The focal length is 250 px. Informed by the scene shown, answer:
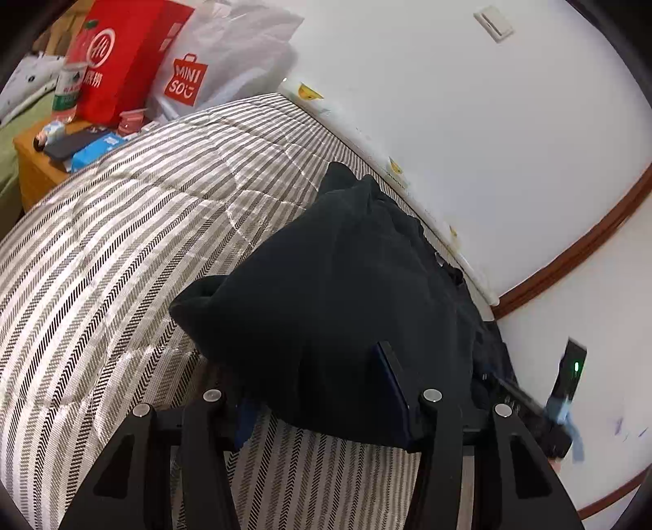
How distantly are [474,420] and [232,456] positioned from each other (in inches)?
3.81

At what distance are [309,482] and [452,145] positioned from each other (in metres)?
0.639

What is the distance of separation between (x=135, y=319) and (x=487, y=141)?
0.689 meters

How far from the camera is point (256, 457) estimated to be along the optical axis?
0.090 m

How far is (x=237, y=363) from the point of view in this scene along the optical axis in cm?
8.7

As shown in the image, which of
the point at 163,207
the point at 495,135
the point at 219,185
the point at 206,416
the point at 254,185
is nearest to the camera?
the point at 206,416

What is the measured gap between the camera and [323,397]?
4.09 inches

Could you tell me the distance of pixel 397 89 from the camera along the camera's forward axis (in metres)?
0.396

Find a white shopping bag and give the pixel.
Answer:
(228, 49)

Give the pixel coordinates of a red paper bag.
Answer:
[122, 61]

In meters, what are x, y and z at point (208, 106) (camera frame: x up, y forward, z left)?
(0.327, 0.342, 0.212)

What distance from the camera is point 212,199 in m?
0.150

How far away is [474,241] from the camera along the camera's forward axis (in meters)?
0.638

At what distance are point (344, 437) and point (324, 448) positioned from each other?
0.051ft

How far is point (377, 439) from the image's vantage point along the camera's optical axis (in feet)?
0.363

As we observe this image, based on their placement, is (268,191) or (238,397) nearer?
(238,397)

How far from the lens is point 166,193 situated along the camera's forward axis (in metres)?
0.126

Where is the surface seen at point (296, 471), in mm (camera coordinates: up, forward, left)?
(-92, 96, 13)
